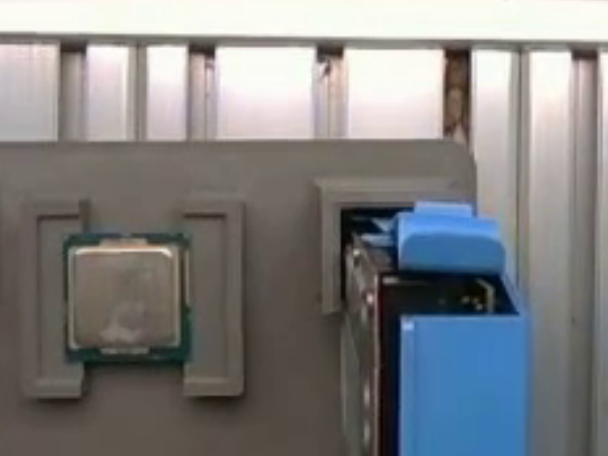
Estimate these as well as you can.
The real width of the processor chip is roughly 0.04 m.
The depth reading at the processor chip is 0.30 m.
